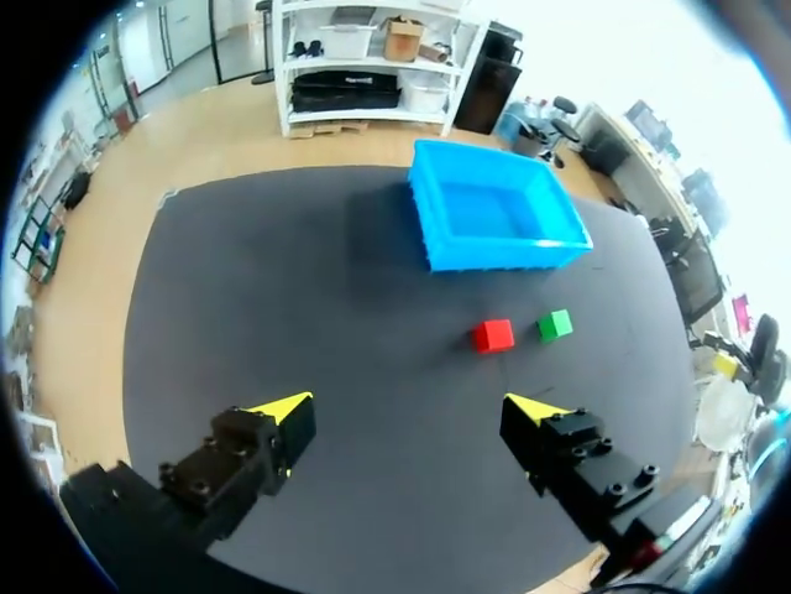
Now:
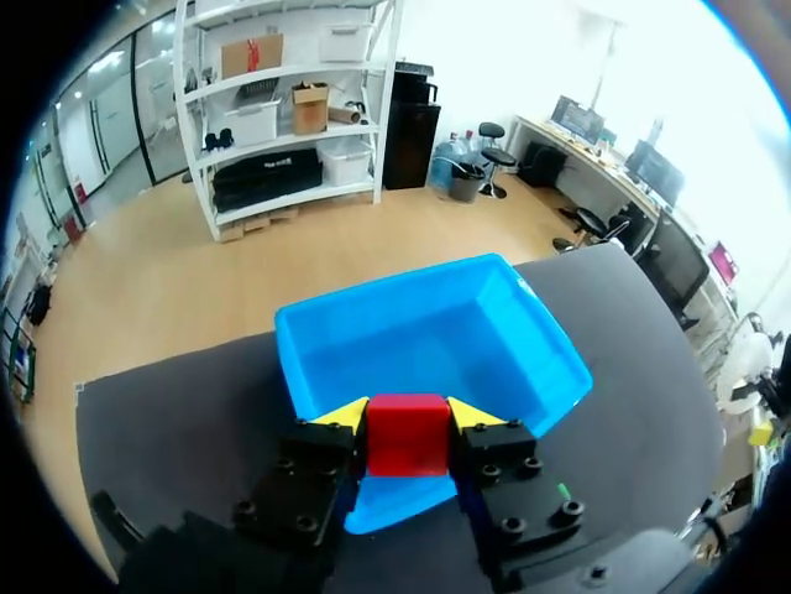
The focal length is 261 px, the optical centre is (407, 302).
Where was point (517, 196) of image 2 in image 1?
[573, 171]
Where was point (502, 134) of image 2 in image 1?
[574, 111]
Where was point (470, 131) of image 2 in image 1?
[545, 100]
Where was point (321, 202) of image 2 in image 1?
[392, 123]
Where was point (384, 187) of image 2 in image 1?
[454, 125]
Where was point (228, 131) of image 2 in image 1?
[317, 43]
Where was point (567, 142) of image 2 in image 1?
[633, 141]
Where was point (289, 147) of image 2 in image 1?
[373, 69]
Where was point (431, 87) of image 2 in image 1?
[518, 50]
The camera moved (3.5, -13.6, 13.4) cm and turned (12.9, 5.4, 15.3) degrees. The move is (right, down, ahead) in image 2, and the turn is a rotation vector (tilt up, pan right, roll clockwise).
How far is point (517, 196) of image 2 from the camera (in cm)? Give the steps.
In image 1: (573, 171)
Lens distortion: too large to triangulate
Depth by eye ≈ 210.9 cm
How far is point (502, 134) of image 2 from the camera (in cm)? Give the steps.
In image 1: (574, 111)
Lens distortion: too large to triangulate
Depth by eye ≈ 177.1 cm
